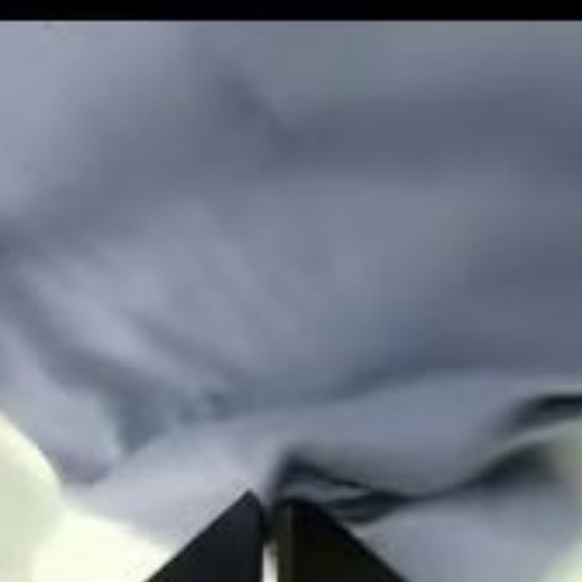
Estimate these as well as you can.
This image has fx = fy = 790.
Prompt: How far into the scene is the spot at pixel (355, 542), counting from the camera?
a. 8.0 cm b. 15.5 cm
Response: b. 15.5 cm

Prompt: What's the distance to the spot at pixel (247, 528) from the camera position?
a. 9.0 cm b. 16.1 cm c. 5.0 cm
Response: b. 16.1 cm

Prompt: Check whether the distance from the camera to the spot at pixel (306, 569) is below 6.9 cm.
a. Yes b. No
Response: b. No

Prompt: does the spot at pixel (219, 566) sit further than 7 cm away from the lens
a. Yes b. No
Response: a. Yes

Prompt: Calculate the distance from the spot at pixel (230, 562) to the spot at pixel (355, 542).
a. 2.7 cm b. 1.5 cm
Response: a. 2.7 cm

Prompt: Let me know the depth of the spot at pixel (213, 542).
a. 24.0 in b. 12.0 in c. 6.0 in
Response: c. 6.0 in

